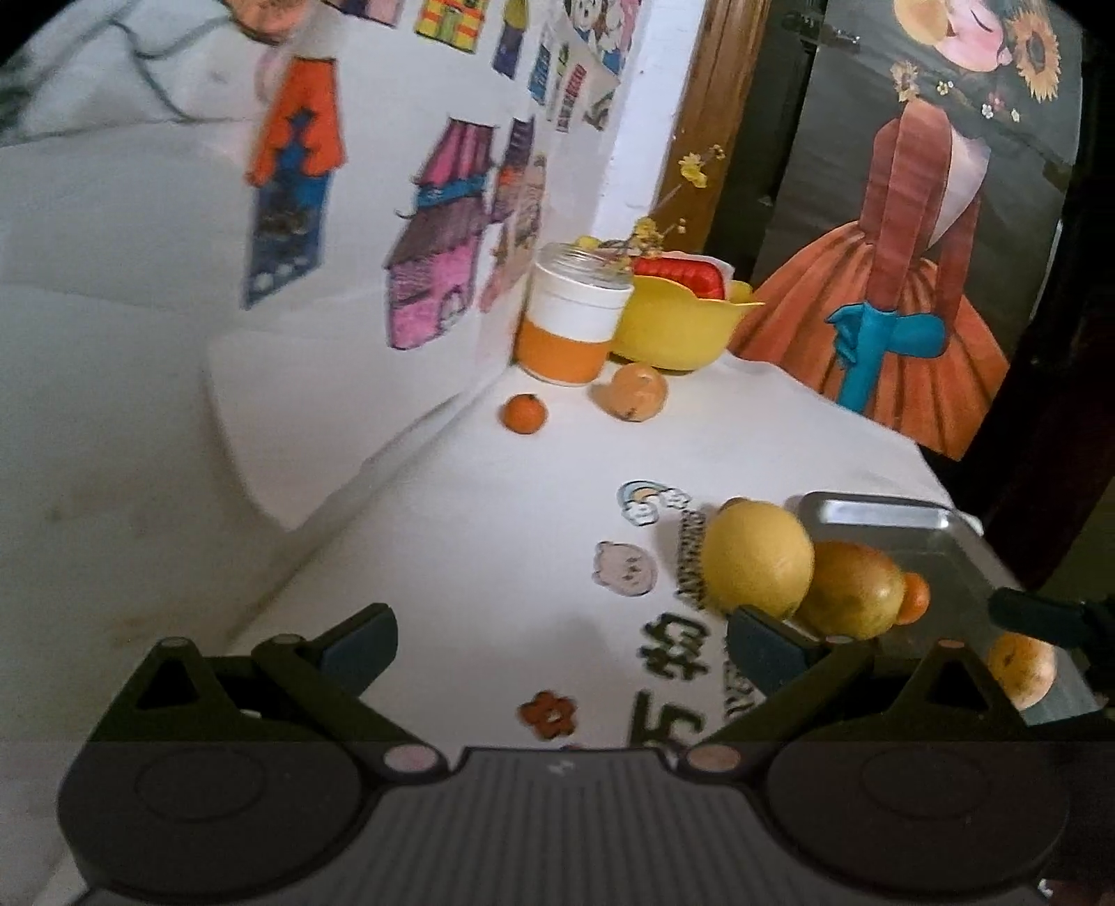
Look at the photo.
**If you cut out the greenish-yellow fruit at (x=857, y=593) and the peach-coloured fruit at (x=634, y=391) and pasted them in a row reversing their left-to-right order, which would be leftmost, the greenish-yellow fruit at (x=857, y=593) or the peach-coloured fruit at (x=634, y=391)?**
the greenish-yellow fruit

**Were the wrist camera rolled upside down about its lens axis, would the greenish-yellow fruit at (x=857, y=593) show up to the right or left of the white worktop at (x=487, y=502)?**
left

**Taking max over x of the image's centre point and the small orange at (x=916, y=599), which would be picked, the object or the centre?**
the object

